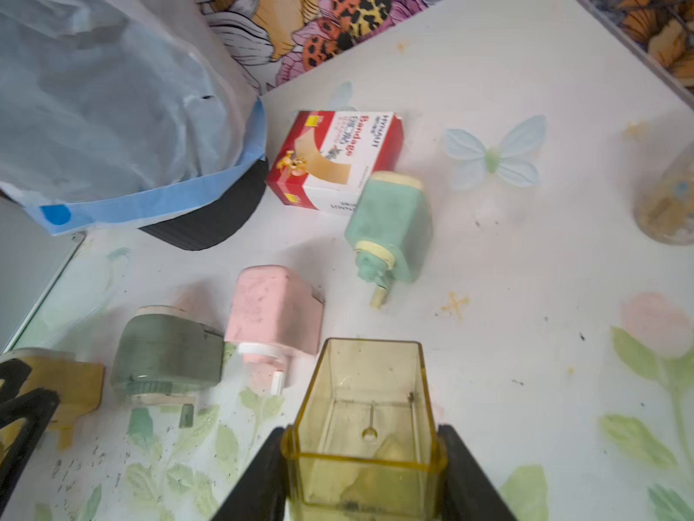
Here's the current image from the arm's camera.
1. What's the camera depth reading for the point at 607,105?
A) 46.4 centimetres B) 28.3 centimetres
B
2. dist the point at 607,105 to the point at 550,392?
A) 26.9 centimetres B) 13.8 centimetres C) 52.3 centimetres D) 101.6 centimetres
A
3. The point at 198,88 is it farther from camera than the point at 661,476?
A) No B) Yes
B
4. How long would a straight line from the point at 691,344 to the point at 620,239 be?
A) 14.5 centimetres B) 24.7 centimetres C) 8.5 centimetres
C
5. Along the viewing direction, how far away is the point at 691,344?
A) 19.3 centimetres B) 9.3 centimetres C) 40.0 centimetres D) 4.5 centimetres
A
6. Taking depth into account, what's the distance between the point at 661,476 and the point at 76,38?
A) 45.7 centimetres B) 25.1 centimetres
A
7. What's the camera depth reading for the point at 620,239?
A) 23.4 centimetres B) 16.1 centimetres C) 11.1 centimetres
A
